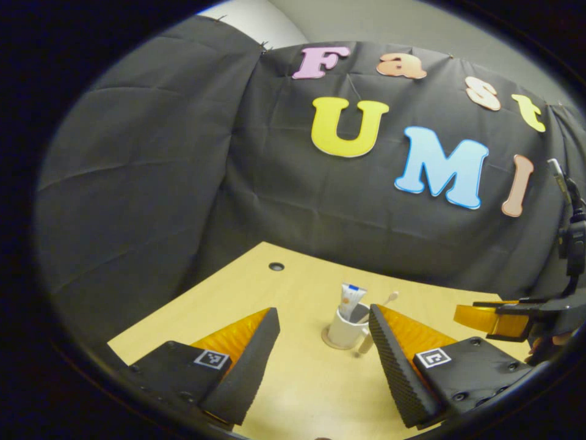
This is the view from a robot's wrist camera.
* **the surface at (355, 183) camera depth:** 84 cm
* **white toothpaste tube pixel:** (353, 297)
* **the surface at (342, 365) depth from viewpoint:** 30 cm
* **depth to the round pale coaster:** 38 cm
